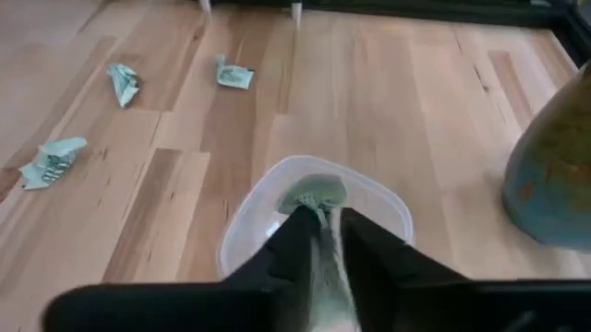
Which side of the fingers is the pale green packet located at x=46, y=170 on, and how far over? 19.8 cm left
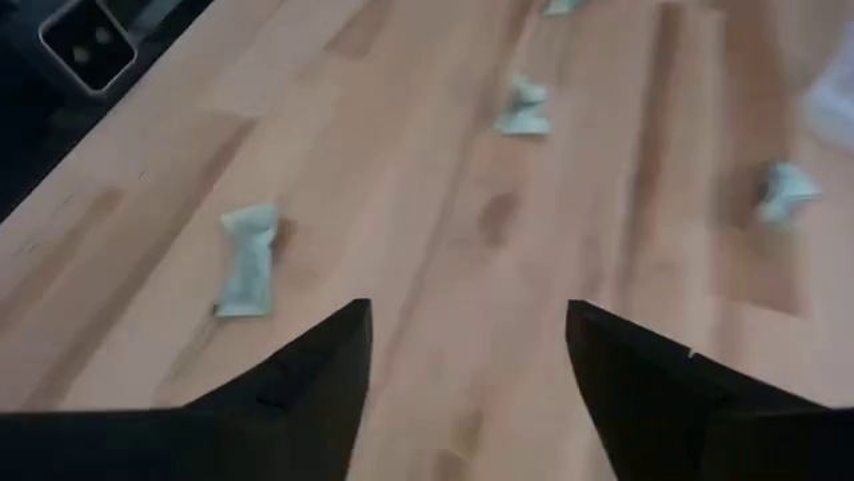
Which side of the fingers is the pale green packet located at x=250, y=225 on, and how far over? 11.2 cm left
